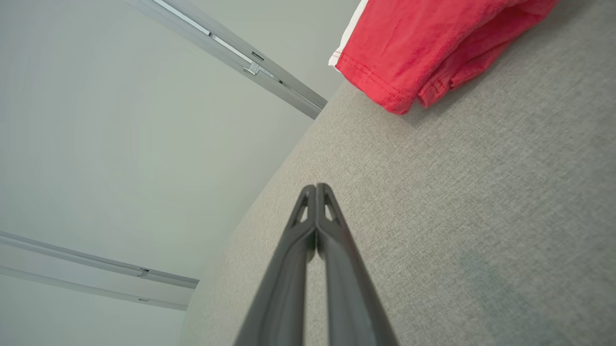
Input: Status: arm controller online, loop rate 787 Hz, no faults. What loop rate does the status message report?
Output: 787 Hz
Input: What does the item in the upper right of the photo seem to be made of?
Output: It seems to be made of soft fabric.
Input: how about the point at (329, 27), is it farther than 10 inches from the camera
Write 1 for yes and 0 for no.
Output: 1
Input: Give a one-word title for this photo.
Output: Gripper
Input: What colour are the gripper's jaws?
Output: The gripper's jaws are grey.
